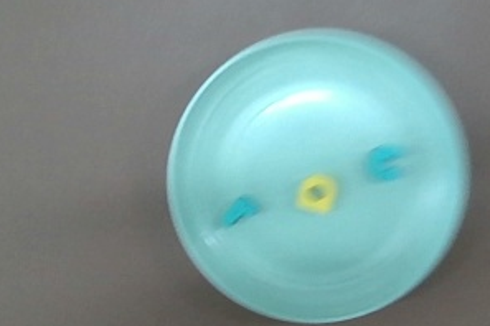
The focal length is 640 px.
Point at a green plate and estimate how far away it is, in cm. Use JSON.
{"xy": [320, 155], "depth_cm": 44.2}
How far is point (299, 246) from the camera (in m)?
0.454
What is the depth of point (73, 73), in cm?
43.5
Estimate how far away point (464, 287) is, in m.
0.465
